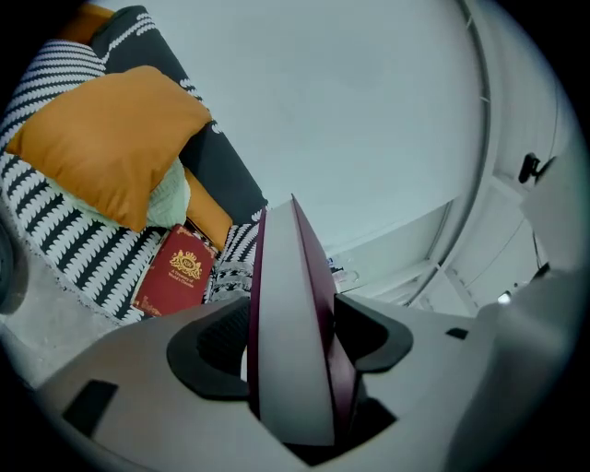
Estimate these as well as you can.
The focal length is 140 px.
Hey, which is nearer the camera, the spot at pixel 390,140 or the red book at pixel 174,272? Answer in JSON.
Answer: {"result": "red book at pixel 174,272"}
